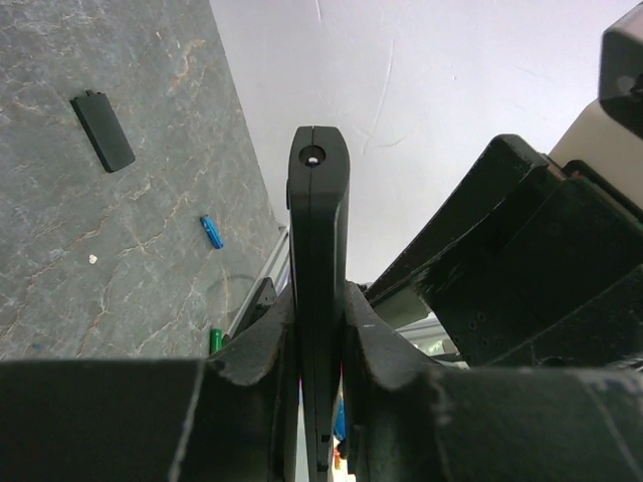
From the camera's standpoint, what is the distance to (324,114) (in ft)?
2.312

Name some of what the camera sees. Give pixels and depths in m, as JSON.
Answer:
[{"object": "black remote control", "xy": [319, 215], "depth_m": 0.079}, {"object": "black battery cover", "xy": [103, 132], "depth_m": 0.298}]

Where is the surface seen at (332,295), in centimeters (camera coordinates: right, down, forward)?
(0.1, 1.2, 9.1)

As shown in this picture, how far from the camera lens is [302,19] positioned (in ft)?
2.136

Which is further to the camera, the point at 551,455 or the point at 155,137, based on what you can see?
the point at 155,137

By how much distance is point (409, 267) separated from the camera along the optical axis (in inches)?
6.41

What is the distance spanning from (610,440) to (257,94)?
733 mm

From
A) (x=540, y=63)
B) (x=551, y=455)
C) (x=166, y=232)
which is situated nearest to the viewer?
(x=551, y=455)

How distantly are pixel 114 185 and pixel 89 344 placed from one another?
12.4cm

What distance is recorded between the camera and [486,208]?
0.499 feet

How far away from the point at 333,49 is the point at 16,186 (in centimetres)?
56.5

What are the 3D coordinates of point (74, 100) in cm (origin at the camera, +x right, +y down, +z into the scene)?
(-18.0, -10.0, 27.7)

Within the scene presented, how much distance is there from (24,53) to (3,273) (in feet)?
0.473

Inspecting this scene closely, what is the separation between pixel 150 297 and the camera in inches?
12.60

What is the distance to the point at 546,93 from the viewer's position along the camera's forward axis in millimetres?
670

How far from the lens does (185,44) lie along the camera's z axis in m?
0.493

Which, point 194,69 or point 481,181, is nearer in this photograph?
point 481,181

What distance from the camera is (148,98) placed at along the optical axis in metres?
0.379
